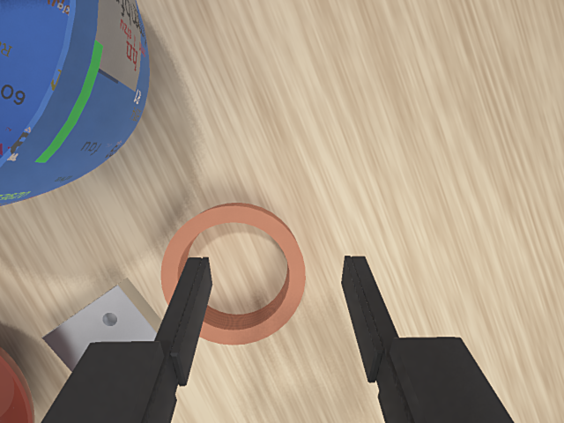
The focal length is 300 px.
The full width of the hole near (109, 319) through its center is 10 mm.
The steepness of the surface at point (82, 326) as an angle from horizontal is 0°.
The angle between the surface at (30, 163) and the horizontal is 89°.
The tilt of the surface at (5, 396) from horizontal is 0°.
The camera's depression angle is 83°.
